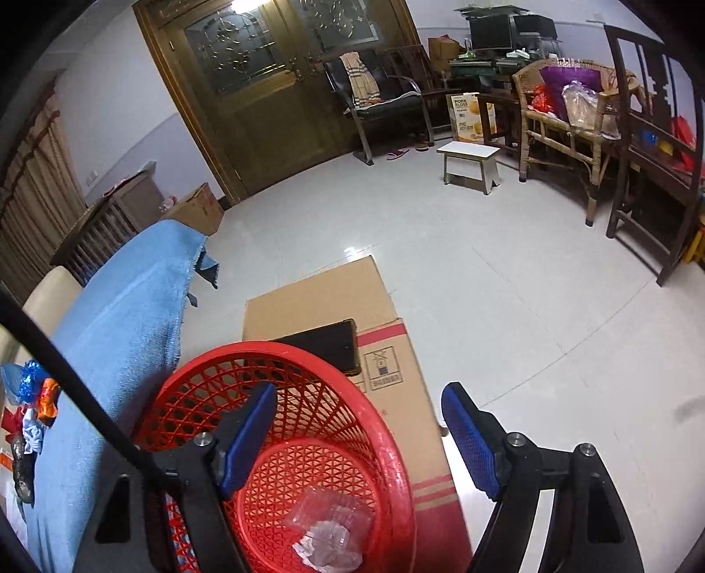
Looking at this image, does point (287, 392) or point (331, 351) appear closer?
point (287, 392)

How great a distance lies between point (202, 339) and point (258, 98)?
201.8 cm

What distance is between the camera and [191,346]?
45.08 inches

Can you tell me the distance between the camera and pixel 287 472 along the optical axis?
0.216 metres

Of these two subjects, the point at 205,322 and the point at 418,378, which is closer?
the point at 418,378

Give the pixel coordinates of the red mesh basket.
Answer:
[379,423]

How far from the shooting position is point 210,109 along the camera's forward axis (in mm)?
1596

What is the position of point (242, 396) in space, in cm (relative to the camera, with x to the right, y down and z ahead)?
(-10.1, 7.6, 21.7)

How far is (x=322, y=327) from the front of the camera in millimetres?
346

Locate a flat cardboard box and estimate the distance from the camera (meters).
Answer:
(335, 318), 0.353 meters

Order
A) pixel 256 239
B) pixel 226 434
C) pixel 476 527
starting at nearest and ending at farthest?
pixel 226 434 < pixel 476 527 < pixel 256 239

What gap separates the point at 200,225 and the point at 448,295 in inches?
77.41

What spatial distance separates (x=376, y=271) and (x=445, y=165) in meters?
1.221

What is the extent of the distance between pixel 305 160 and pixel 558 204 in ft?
6.931

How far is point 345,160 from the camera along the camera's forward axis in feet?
6.906

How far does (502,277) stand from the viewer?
2.790 feet

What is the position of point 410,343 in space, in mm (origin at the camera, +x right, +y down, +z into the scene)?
(63, 38, 311)

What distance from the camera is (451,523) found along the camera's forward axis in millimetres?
167

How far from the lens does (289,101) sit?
1770 millimetres
